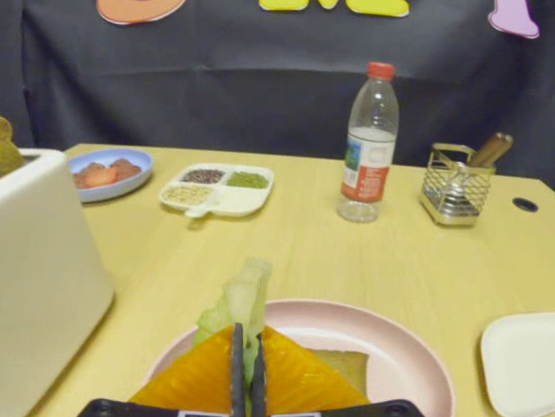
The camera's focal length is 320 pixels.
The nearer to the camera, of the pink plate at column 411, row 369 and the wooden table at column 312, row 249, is the pink plate.
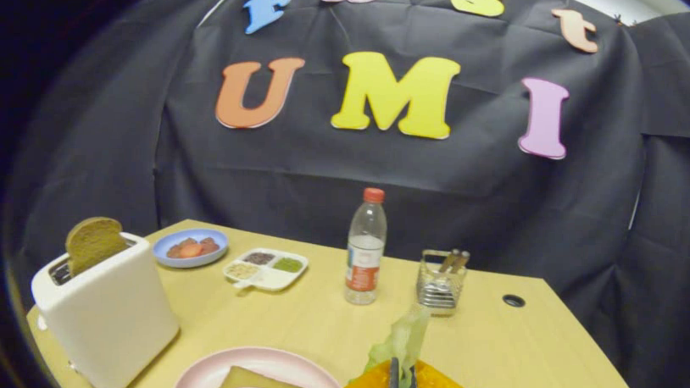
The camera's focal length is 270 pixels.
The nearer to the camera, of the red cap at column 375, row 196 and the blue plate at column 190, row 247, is the red cap.
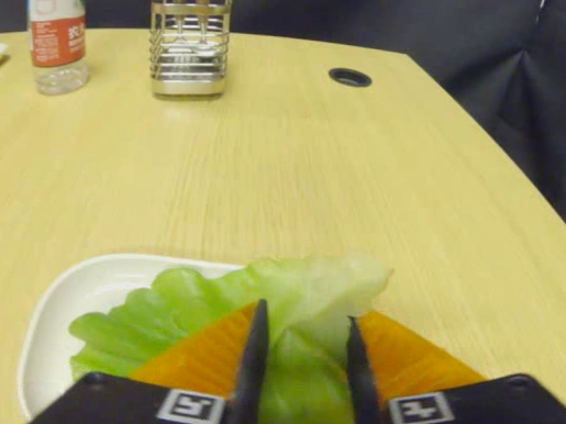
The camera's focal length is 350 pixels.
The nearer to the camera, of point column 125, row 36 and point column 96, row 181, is point column 96, row 181.
